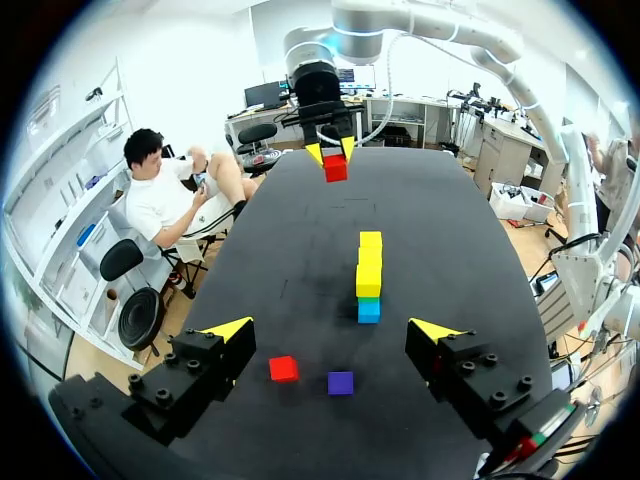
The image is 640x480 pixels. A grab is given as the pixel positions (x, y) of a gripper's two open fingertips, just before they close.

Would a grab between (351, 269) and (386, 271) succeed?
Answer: Yes

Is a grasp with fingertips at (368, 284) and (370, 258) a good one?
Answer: No

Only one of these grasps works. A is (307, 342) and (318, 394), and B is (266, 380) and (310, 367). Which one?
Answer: B

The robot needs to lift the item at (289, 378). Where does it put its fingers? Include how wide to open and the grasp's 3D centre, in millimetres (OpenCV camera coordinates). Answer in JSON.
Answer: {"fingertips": [[269, 373], [305, 368]], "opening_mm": 53, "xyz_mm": [-59, 175, 249]}

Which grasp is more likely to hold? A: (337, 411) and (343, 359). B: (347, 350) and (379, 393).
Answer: A

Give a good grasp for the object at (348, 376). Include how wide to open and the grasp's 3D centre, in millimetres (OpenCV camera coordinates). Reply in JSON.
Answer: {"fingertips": [[322, 385], [360, 384]], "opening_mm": 50, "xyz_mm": [15, 184, 231]}

